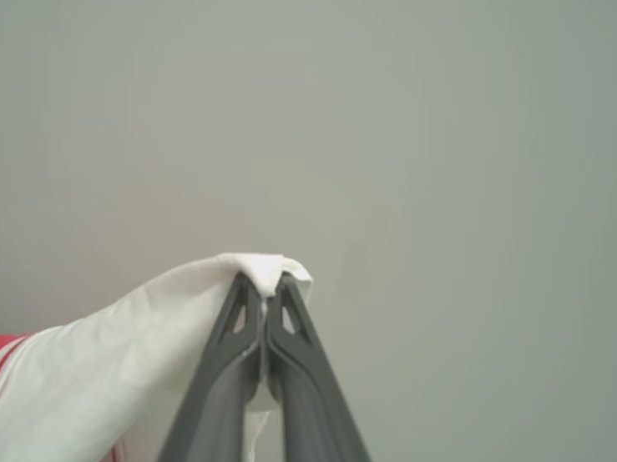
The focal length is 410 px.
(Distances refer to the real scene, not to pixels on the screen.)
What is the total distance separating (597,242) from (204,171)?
29.8cm

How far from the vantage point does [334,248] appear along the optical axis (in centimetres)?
33.5

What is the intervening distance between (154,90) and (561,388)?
406mm

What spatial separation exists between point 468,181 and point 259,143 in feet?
0.514

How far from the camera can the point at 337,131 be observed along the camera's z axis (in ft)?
1.019

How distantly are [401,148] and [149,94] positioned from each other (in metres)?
0.202

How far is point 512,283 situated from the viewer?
332 mm

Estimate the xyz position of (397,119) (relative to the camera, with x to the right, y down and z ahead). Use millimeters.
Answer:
(62, -80, 307)

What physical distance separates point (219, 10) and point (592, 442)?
0.455m

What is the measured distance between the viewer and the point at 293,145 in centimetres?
31.7

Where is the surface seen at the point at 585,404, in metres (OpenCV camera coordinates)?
(0.221, 0.140, 0.351)

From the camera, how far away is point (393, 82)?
0.988 ft

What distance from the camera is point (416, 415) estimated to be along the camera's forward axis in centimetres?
36.7

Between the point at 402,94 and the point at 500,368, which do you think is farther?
the point at 500,368

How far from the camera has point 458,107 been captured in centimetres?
30.3

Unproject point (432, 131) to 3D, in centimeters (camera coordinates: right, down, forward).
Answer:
(8.6, -7.1, 30.8)

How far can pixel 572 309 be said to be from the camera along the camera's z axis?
334 millimetres

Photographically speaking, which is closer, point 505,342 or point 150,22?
point 150,22

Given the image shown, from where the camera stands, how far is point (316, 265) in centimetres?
33.8

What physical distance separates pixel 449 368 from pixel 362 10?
286 mm
